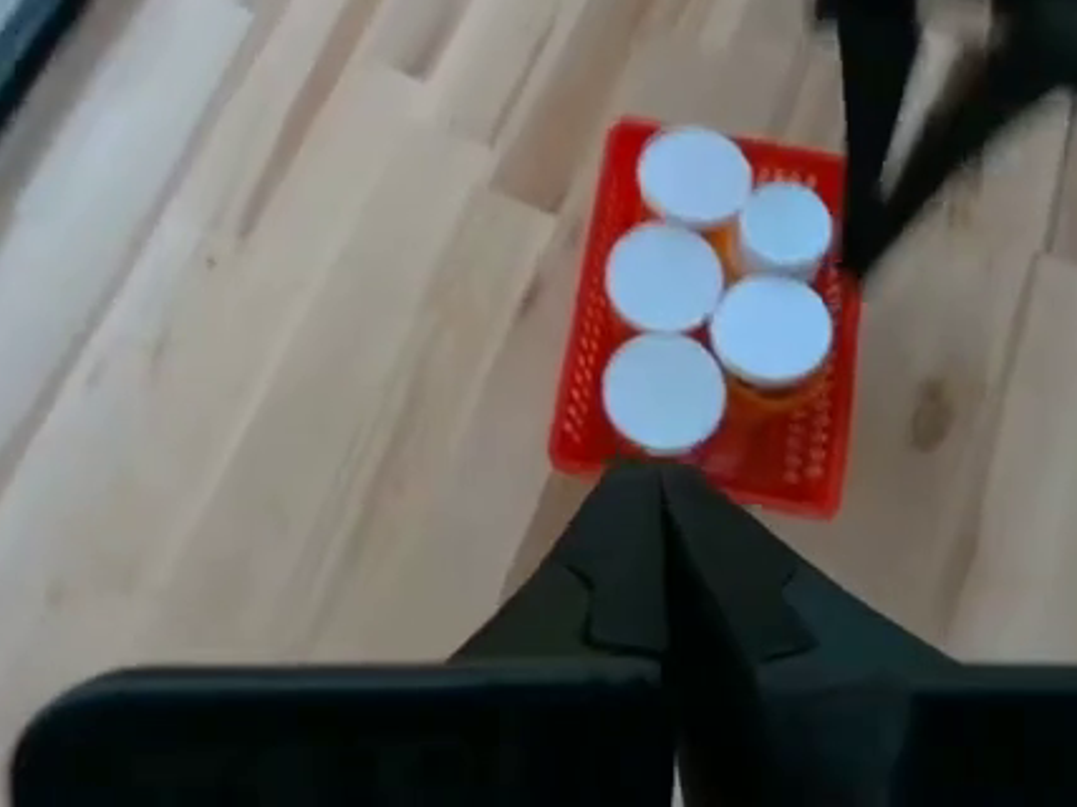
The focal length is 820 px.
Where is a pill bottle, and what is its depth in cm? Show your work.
Position in the image: (785, 223)
Opposite edges: (780, 273), (791, 182)
Size in pixels = √((791 - 780)² + (273 - 182)²) = 92 px
Actual size ≈ 3.8 cm
Distance from the camera = focal length × actual size / size in pixels = 820 × 3.8 / 92 = 33.9 cm
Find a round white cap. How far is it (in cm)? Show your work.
Position in the image: (694, 172)
Opposite edges: (655, 138), (732, 215)
Size in pixels = √((732 - 655)² + (215 - 138)²) = 109 px
Actual size ≈ 4.5 cm
Distance from the camera = focal length × actual size / size in pixels = 820 × 4.5 / 109 = 33.9 cm
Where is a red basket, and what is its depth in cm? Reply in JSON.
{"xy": [778, 462], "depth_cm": 31.8}
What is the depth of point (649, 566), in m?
0.074
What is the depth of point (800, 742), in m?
0.054
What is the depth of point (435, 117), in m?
0.413
